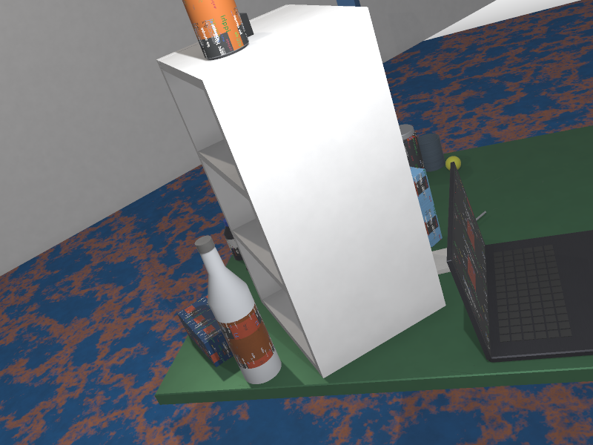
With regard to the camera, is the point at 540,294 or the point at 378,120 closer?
the point at 378,120

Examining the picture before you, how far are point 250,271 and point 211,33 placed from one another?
56.1 centimetres

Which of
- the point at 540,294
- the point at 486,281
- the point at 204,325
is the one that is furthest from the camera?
the point at 204,325

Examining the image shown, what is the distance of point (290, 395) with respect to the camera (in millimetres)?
1128

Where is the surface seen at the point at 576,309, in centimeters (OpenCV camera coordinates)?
(47.1, 14.7, 103.5)

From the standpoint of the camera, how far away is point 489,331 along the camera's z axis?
1055 millimetres

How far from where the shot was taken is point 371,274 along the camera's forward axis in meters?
1.075

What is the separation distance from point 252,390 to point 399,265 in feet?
1.178

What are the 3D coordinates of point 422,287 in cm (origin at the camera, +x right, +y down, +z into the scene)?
(23.1, 11.9, 113.1)

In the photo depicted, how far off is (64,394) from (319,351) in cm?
191.6

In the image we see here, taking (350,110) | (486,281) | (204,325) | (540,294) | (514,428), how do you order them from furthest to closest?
1. (514,428)
2. (204,325)
3. (486,281)
4. (540,294)
5. (350,110)

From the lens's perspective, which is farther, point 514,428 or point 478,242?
point 514,428

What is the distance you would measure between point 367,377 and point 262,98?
51.5 centimetres

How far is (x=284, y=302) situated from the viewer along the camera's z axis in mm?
1320

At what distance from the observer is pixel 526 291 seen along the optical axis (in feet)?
3.648

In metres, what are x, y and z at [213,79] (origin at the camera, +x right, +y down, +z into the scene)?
(-0.115, -0.198, 0.855)

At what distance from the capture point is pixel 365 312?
1.096 meters

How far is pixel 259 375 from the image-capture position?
3.735 feet

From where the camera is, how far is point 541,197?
4.529ft

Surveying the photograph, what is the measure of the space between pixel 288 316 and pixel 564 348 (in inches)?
20.95

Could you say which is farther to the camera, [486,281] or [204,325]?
[204,325]

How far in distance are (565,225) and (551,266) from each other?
0.527ft

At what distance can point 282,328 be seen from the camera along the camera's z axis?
50.07 inches
